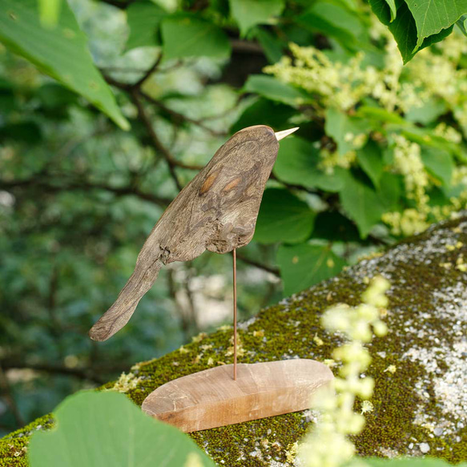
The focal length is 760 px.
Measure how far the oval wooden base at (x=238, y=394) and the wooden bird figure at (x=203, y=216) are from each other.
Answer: 13.4 centimetres.
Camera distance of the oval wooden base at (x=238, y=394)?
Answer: 55.9 centimetres.
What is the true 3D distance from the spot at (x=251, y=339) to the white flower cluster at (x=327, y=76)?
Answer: 28.6 centimetres.
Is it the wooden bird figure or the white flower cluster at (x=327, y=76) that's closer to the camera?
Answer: The wooden bird figure.
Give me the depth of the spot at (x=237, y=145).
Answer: 54.3 centimetres.
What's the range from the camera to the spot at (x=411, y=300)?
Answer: 66.4 centimetres.
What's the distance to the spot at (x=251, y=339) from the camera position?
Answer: 64.3 centimetres.
